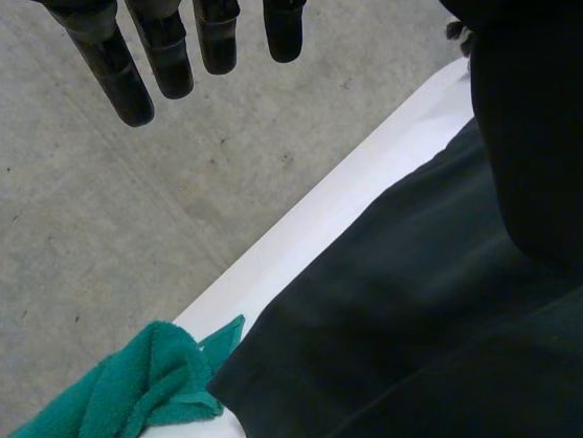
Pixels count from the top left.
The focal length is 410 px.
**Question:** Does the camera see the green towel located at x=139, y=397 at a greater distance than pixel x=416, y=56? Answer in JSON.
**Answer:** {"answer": false}

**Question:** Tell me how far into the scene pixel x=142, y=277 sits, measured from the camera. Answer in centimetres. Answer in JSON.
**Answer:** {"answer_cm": 63.5}

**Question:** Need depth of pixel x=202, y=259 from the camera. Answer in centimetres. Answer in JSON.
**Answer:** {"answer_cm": 67.6}

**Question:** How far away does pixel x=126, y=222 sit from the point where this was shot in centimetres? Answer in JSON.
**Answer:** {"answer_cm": 62.8}

